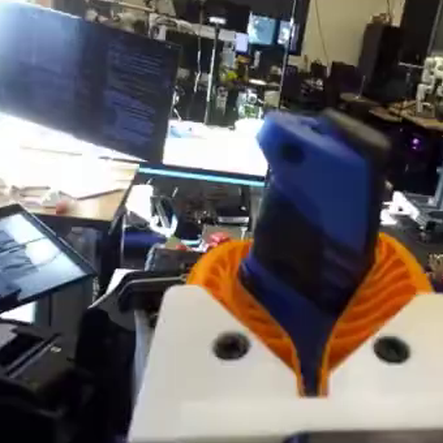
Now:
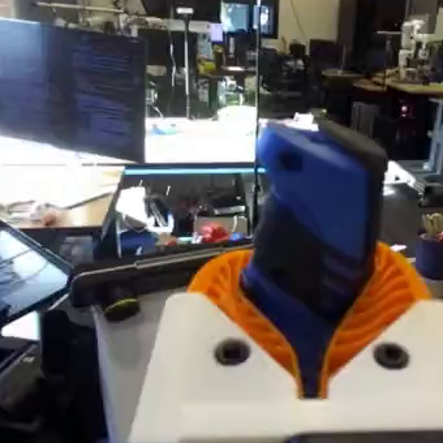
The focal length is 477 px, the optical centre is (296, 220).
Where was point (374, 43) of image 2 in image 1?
[394, 74]
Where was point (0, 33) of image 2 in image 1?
[41, 22]
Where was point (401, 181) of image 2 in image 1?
[404, 213]
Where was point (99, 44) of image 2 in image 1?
[135, 46]
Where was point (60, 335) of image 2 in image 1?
[95, 333]
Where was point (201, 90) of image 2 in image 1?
[219, 97]
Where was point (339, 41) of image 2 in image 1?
[360, 67]
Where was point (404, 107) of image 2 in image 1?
[416, 140]
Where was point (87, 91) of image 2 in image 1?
[117, 89]
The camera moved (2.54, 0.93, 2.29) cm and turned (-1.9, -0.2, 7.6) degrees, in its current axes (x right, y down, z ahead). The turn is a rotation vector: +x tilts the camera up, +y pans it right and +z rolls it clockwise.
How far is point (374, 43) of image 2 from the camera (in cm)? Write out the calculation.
In image 1: (394, 74)
Lens distortion: small
With the camera's turn undone = (394, 74) rotated by (1.9, 0.2, -7.6) degrees = (375, 44)
Disparity in x = 375 − 374 = 1 px, too small to triangulate
Depth ≈ 548.8 cm
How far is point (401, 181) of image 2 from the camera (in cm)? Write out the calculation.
In image 1: (404, 213)
Lens distortion: small
With the camera's turn undone = (404, 213) rotated by (1.9, 0.2, -7.6) degrees = (403, 183)
Disparity in x = 403 − 401 = 2 px, too small to triangulate
Depth ≈ 451.4 cm
